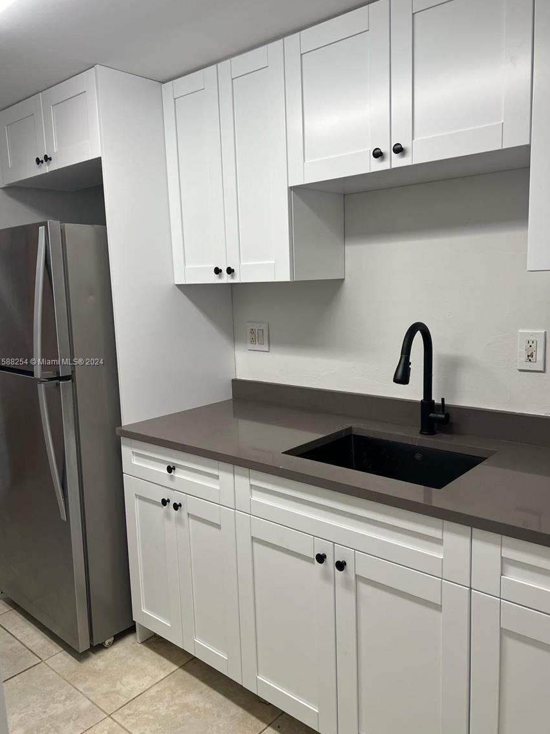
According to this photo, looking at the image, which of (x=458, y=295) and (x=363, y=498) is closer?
(x=363, y=498)

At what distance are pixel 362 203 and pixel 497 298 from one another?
61 centimetres

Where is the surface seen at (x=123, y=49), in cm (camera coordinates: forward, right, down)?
(197, -50, -105)

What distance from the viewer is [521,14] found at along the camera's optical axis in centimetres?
141

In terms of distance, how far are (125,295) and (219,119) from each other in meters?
0.72

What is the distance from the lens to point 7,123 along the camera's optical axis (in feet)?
8.28

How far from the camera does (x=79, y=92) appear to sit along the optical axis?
217 cm

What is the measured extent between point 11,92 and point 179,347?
3.90 feet

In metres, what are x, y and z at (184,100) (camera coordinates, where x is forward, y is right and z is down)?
(2.22, -0.34, -0.99)

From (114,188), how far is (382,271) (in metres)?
1.02

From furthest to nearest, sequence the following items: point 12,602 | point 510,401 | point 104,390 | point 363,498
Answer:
point 12,602, point 104,390, point 510,401, point 363,498

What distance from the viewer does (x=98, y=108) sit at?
2.11m

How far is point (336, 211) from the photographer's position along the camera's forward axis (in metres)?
2.17

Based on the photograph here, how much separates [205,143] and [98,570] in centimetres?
167

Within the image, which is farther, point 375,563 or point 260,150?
point 260,150

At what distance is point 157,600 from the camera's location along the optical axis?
88.4 inches

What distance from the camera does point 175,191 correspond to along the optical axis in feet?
7.60

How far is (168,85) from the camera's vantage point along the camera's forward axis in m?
2.26

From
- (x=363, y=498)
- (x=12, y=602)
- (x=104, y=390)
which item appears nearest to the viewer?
(x=363, y=498)

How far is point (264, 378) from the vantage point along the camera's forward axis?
258cm

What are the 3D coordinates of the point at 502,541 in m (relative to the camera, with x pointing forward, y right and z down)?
(1.29, 0.49, 0.38)

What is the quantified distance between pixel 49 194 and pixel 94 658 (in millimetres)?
2061

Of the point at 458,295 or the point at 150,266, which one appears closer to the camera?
the point at 458,295
